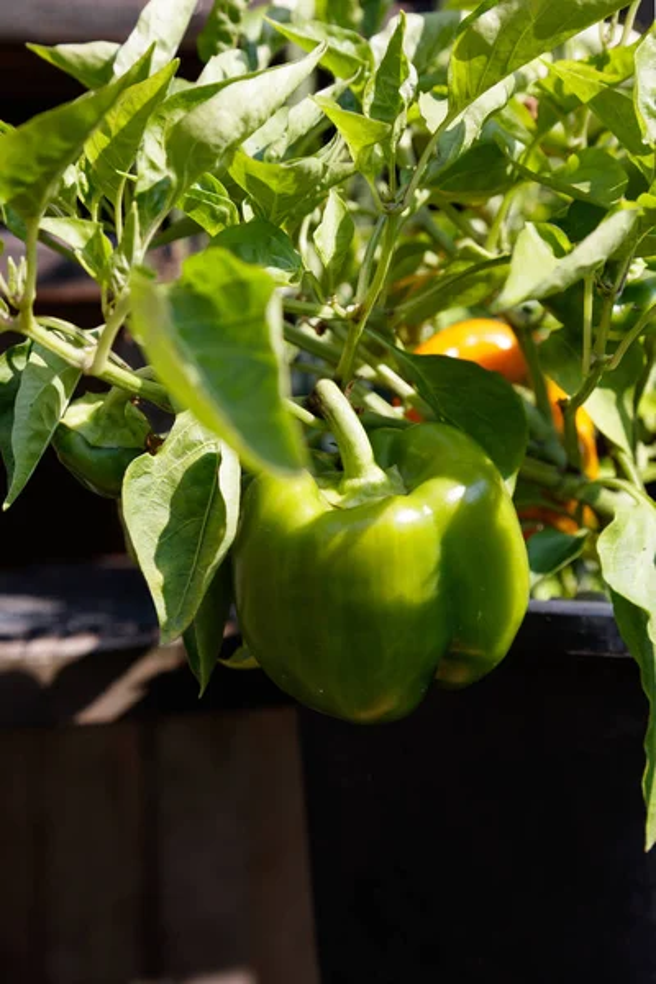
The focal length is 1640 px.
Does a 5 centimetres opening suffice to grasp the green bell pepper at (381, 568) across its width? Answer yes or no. No.
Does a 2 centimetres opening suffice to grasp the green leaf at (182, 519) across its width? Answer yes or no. No.
